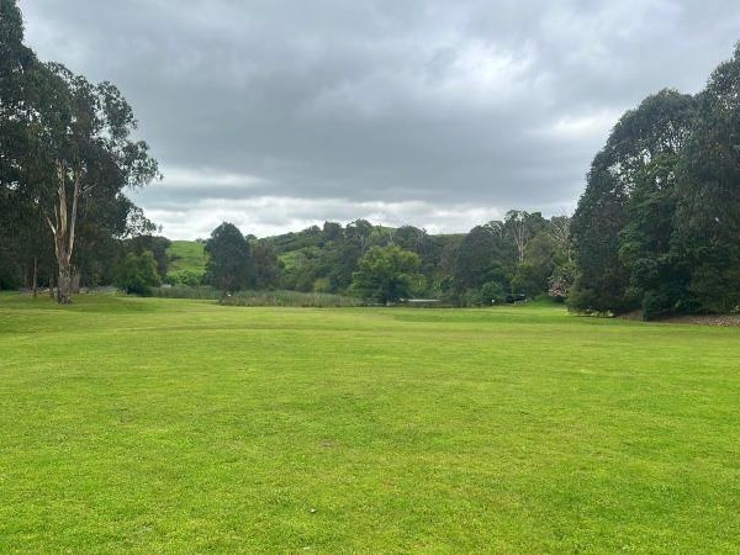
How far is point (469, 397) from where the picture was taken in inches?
407

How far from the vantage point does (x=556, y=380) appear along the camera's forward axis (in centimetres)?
1221

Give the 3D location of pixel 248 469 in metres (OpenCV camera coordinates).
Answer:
(-1.30, 2.05, 6.43)

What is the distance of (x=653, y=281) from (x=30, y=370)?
37.0m

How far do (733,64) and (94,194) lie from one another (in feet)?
151

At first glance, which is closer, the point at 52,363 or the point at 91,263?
the point at 52,363

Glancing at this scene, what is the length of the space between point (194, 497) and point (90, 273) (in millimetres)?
70872

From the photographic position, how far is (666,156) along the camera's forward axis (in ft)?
132

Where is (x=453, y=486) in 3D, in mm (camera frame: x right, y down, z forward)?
(840, 2110, 6070)

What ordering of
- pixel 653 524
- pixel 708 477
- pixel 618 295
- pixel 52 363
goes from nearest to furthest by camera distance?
pixel 653 524 < pixel 708 477 < pixel 52 363 < pixel 618 295

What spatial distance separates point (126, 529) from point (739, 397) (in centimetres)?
1022

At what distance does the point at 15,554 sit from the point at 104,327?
23294mm

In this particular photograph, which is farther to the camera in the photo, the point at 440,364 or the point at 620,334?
the point at 620,334

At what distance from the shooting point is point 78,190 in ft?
153

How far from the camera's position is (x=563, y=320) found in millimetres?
38374

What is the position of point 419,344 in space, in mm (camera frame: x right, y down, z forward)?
(1591, 2140, 19148)

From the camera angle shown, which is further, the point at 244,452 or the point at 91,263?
the point at 91,263

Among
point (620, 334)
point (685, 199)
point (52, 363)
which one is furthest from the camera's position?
point (685, 199)

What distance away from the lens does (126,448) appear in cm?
712

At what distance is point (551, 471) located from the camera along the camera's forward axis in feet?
21.4

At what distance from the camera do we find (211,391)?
34.5 ft

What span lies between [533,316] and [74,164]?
1336 inches

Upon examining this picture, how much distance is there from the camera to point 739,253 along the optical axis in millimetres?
36446
